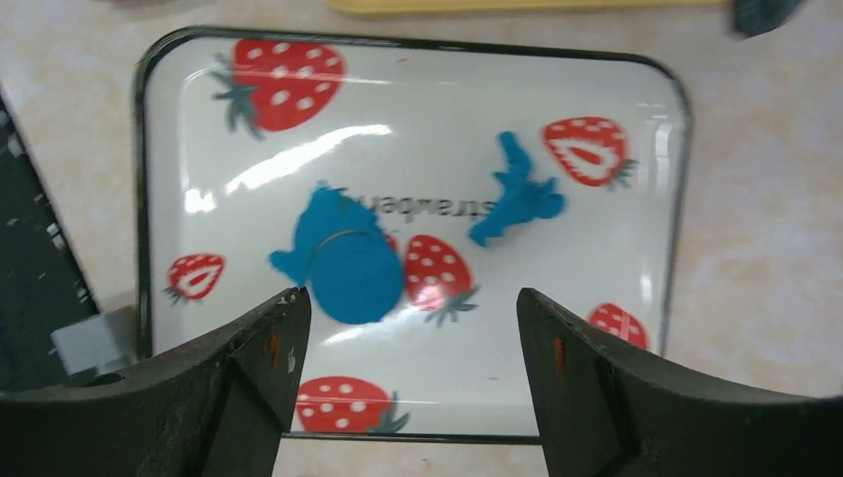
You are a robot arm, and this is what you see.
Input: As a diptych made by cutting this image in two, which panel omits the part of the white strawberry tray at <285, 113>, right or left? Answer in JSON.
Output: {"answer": "right"}
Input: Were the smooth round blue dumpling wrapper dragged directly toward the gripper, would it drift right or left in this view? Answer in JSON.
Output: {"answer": "right"}
